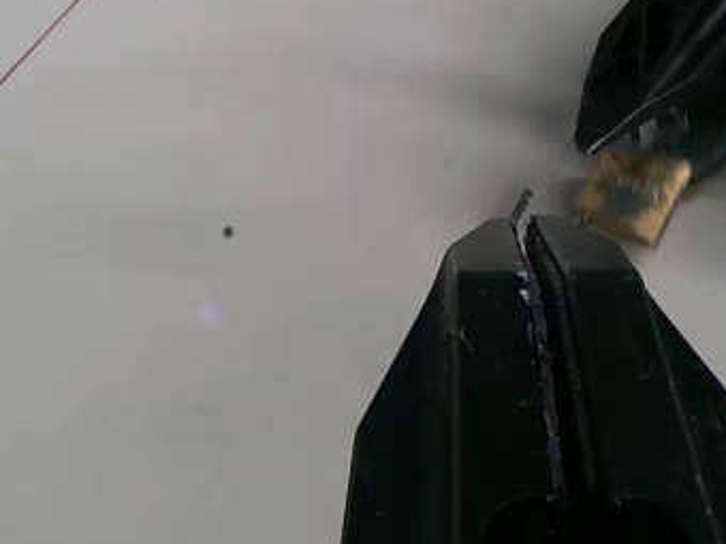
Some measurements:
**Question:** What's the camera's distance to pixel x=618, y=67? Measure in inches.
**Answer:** 7.4 in from the camera.

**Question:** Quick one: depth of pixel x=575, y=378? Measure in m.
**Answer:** It's 0.066 m away.

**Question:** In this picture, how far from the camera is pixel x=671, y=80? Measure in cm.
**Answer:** Close to 17.7 cm.

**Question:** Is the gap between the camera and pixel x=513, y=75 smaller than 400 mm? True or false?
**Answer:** True

